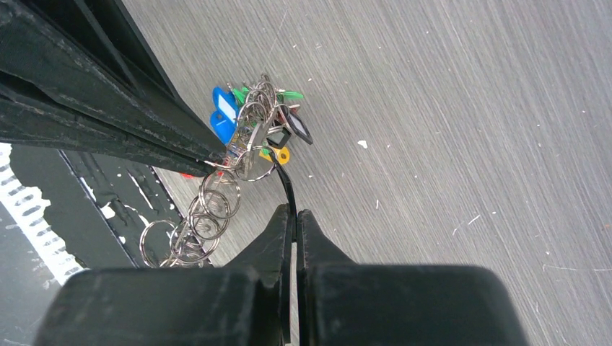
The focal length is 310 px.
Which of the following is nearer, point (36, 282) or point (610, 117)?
point (36, 282)

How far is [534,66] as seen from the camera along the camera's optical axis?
0.336 metres

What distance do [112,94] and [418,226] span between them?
31.3cm

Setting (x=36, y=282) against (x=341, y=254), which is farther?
(x=36, y=282)

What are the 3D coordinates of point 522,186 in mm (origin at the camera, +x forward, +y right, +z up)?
(347, 247, -10)

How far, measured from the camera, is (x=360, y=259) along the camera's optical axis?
0.329 meters

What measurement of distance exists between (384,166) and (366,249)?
0.295 ft

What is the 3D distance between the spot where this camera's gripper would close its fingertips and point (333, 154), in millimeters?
175

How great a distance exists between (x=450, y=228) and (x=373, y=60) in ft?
0.648

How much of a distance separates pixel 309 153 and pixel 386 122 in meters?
0.086

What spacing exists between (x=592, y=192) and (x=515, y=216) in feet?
0.331

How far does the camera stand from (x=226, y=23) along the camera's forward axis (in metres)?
0.290

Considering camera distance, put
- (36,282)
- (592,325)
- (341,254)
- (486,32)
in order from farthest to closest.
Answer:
(592,325) → (486,32) → (36,282) → (341,254)

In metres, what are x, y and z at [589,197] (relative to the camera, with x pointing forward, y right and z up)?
(0.360, 0.335, -0.023)

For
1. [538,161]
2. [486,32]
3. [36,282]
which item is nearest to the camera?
[36,282]

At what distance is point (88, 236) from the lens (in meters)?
0.289

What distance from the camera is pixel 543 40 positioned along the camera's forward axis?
335 mm

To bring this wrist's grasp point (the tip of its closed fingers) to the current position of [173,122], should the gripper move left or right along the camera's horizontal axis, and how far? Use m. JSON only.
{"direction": "left", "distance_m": 0.042}

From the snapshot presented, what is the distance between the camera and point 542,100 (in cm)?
34.1

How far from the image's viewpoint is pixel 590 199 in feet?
1.182

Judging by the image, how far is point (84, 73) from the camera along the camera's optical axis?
0.276ft

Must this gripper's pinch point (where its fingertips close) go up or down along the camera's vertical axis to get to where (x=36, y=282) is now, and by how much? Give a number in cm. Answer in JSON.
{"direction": "down", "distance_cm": 8.0}

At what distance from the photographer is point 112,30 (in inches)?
4.20

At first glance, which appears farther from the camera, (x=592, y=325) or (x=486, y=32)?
(x=592, y=325)

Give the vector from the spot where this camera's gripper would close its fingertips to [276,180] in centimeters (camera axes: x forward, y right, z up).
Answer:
(16.0, -2.3, 1.5)

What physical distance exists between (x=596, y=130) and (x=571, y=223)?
0.361 feet

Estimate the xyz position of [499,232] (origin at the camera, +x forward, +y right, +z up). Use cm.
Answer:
(34.8, 22.1, -6.2)
